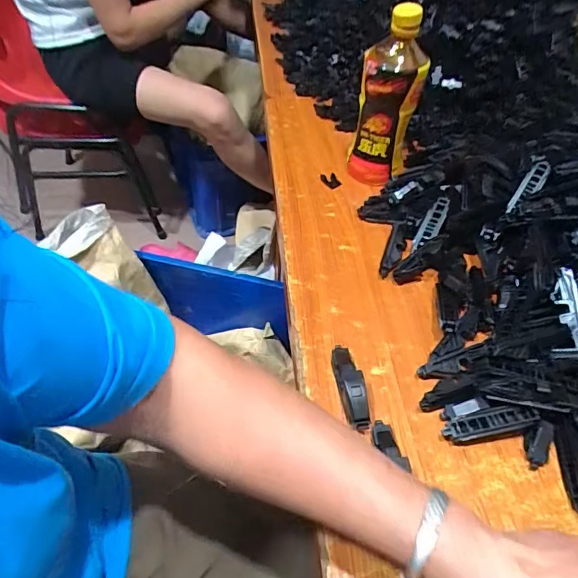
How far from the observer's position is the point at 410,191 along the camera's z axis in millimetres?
557

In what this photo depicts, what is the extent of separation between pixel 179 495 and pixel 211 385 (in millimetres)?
223

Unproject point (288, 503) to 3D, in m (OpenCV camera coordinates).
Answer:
(0.000, 0.127, 0.277)

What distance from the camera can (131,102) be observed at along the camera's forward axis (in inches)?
41.51

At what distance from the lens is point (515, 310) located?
457mm

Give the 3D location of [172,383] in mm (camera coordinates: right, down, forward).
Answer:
(-73, 59, 293)

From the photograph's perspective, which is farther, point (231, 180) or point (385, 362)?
point (231, 180)

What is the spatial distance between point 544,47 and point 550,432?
555mm

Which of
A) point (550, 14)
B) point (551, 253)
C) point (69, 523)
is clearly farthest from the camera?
point (550, 14)

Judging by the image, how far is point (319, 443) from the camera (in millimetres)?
285

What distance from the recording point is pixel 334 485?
0.897 ft

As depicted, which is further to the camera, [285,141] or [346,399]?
[285,141]

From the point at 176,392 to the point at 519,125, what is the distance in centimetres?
61.7

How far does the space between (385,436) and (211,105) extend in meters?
0.83

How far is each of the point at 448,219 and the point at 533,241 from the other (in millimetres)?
89

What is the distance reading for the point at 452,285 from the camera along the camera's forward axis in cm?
47.4

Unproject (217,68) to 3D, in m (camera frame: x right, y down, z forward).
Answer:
(-0.206, -0.634, 1.346)

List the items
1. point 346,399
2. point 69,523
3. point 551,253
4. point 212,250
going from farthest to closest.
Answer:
point 212,250 > point 551,253 > point 346,399 > point 69,523

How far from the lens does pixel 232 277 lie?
90.3 cm

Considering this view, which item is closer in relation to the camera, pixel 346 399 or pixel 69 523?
pixel 69 523

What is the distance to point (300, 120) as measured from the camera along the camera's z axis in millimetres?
712

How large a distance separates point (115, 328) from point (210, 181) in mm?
1209

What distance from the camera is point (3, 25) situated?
107.0cm
